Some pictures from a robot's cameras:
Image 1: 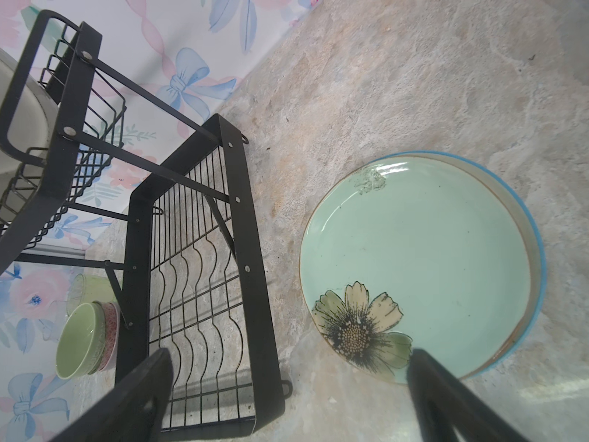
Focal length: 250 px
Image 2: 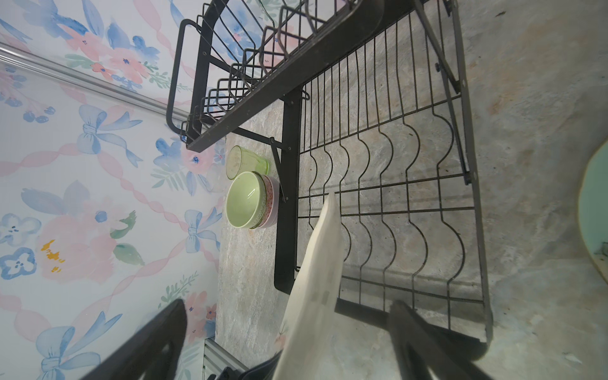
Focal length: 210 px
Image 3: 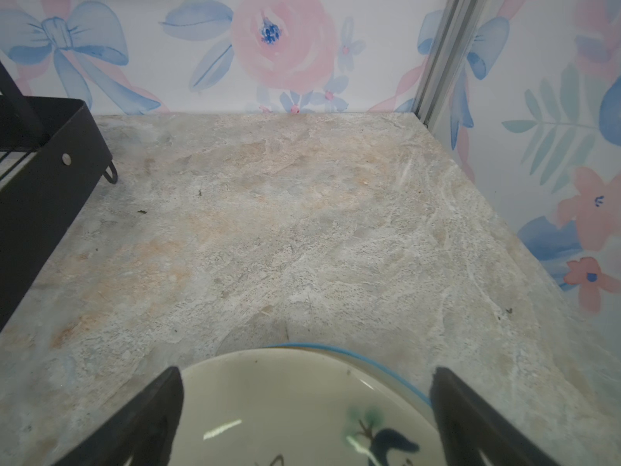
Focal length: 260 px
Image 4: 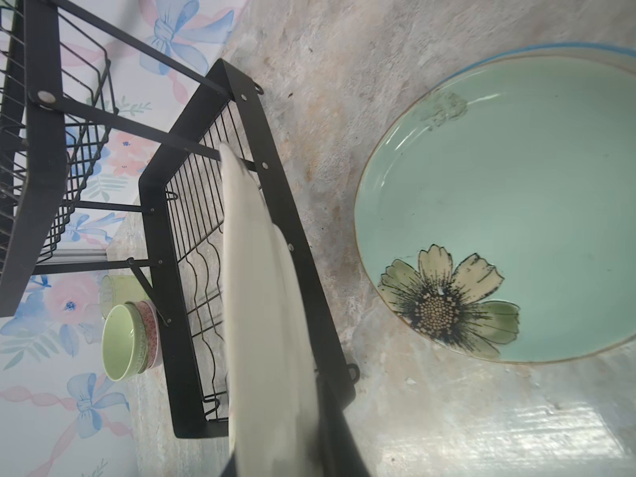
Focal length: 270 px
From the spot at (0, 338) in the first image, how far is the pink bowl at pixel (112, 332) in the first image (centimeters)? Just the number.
48.3
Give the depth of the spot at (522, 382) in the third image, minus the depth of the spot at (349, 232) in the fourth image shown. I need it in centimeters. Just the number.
-12.6
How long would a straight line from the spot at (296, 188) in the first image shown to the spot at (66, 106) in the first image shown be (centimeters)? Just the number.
25.4
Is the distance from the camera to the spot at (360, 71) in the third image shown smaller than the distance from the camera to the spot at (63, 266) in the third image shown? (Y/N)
N
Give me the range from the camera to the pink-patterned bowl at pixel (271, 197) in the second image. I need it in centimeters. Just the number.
42.4
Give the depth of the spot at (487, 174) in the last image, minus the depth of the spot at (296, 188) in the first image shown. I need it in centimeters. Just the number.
-14.2
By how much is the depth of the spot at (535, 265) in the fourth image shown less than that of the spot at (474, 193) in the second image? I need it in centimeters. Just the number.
4.4
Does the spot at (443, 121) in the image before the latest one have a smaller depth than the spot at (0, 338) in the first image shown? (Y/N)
Y
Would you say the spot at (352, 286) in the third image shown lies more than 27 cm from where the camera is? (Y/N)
N
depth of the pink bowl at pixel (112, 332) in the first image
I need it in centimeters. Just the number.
42.5
